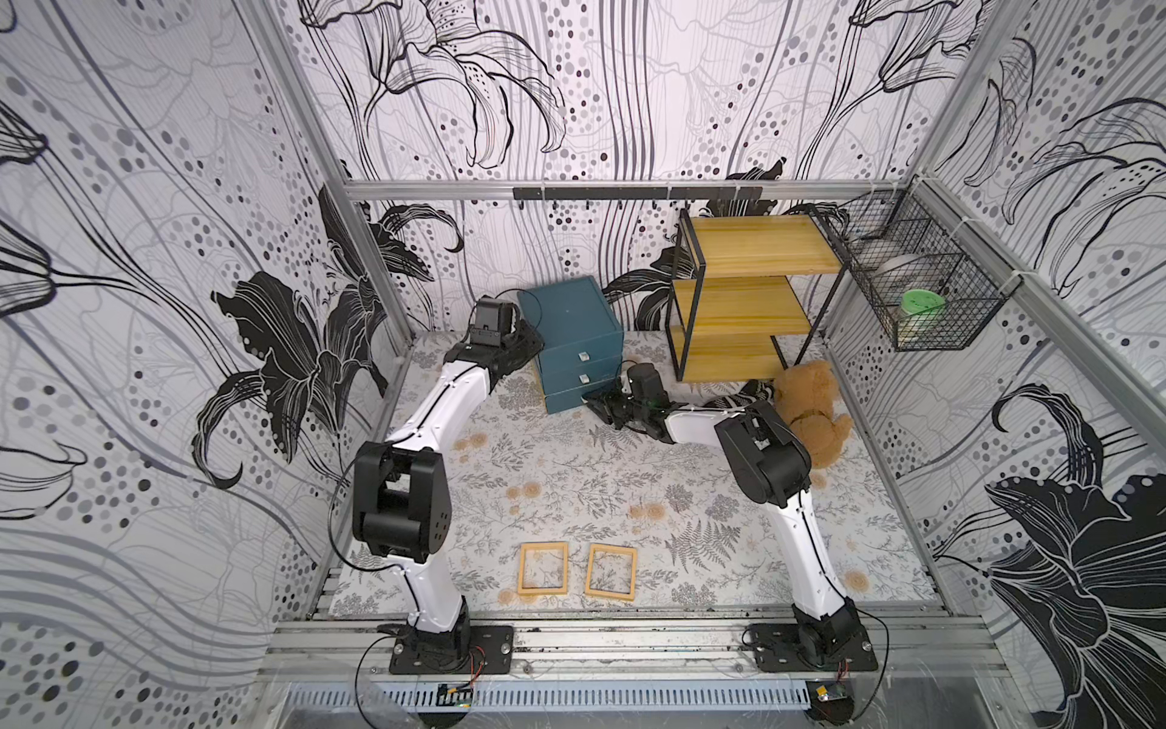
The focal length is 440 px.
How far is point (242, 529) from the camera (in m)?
0.709
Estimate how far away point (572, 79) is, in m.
0.802
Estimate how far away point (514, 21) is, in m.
0.735
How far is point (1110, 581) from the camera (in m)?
0.594
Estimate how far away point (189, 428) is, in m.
0.610
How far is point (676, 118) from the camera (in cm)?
85.5
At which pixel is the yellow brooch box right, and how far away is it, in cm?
(612, 570), 84.0 cm
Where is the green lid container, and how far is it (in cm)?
(914, 301), 80.9 cm
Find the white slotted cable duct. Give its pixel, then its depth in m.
(301, 697), 0.720 m
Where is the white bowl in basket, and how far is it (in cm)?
(891, 262), 83.5 cm
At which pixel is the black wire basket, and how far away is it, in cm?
(922, 270), 80.2 cm
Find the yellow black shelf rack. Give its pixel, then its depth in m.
(749, 295), 1.082 m
